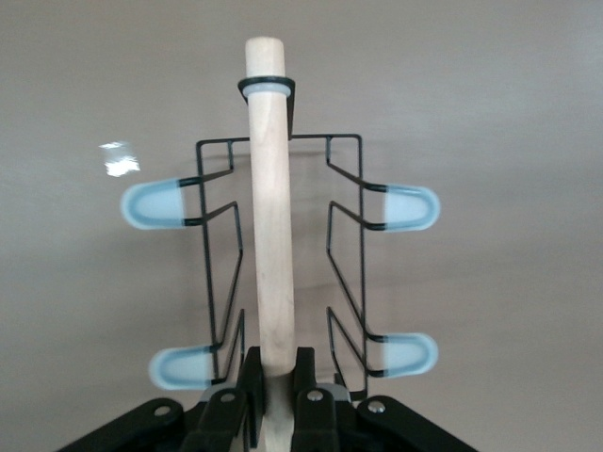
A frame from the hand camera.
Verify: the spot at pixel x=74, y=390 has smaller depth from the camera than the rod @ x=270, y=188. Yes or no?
no

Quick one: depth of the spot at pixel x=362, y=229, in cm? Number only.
36.6

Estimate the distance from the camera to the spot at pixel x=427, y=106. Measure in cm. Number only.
35.5

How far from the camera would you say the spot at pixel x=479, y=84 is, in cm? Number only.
35.4

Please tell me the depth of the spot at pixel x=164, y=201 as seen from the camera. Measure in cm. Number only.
13.4

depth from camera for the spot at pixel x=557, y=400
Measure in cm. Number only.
40.0

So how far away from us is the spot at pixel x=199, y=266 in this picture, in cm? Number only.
36.6

